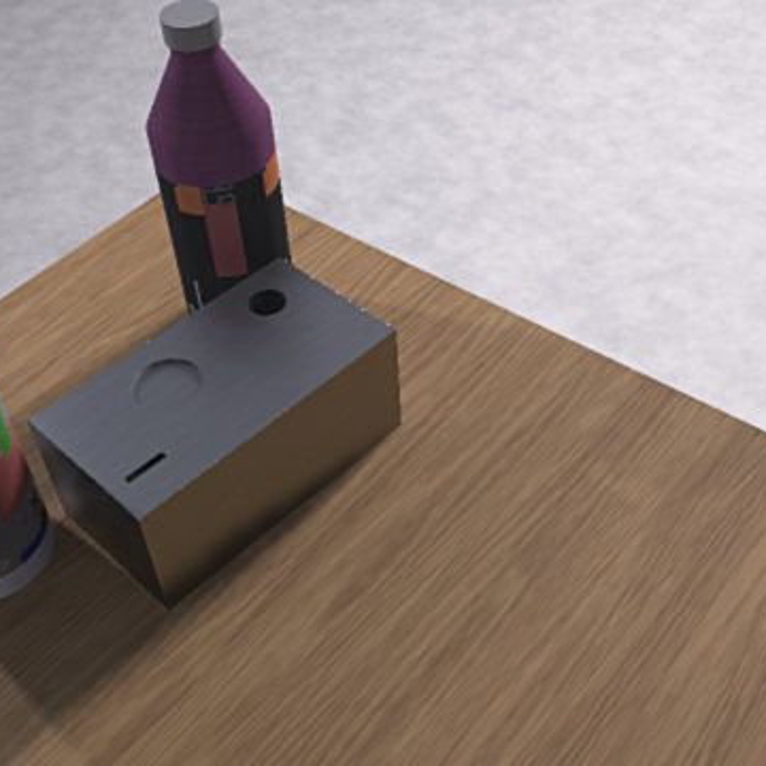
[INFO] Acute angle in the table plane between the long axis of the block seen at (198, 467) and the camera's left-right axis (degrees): 46
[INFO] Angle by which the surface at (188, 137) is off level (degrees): 62
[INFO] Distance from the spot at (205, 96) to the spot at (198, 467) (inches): 7.6
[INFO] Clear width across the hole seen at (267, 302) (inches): 0.8
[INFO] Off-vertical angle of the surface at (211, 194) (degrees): 0
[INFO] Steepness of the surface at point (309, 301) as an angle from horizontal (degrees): 0
